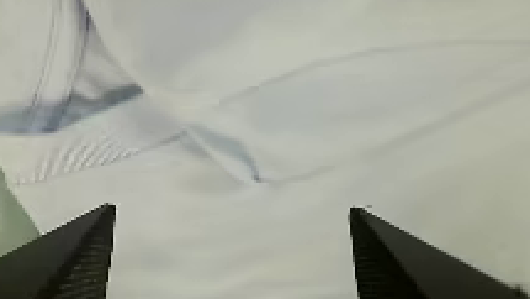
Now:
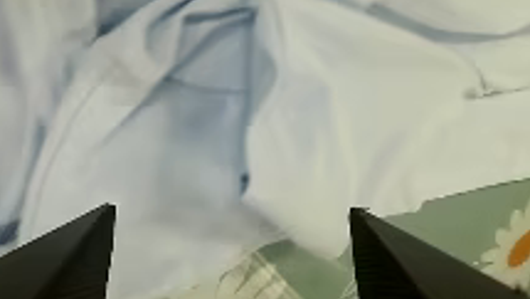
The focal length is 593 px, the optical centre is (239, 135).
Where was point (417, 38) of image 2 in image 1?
out of view
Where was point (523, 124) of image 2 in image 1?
out of view
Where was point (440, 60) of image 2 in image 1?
out of view
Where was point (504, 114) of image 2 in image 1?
out of view
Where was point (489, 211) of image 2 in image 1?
out of view
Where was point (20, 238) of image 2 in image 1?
[102, 141]
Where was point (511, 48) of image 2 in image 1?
out of view
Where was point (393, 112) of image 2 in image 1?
out of view
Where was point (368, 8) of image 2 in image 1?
out of view
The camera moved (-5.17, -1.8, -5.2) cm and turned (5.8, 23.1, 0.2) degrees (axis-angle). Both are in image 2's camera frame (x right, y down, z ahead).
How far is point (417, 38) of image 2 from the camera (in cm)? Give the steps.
Same point in image 1: out of view, so can't triangulate
Estimated depth ≈ 31.9 cm
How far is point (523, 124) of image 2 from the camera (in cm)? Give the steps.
Same point in image 1: out of view, so can't triangulate
Estimated depth ≈ 42.1 cm
